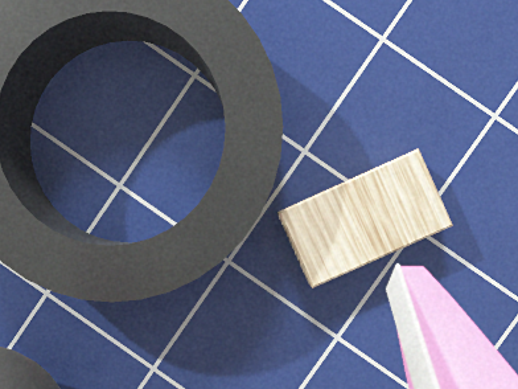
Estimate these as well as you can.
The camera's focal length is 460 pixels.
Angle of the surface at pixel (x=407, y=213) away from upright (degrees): 90°
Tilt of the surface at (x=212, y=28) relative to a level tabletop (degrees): 0°
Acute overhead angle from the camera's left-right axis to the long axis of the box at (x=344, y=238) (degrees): 24°
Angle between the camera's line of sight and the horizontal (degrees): 86°
